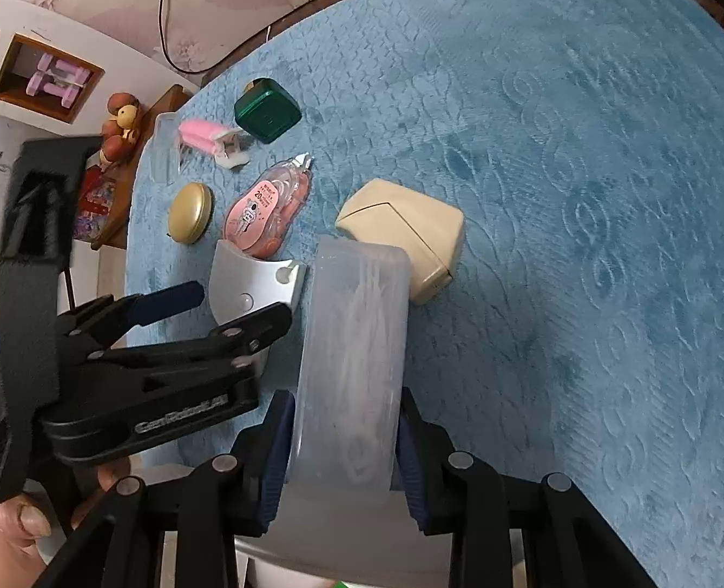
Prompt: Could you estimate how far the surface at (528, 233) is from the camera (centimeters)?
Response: 14.1 centimeters

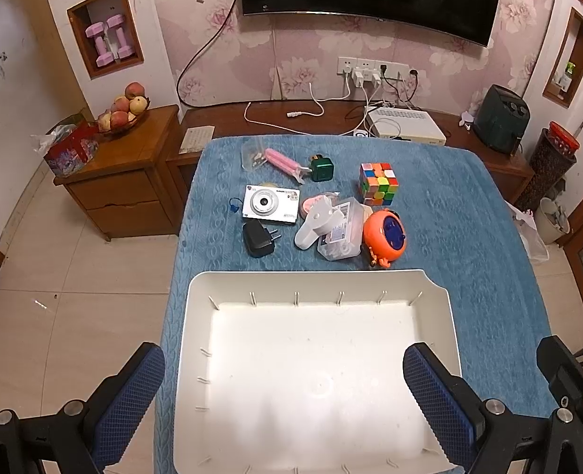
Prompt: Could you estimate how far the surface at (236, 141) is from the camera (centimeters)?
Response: 60.2 centimeters

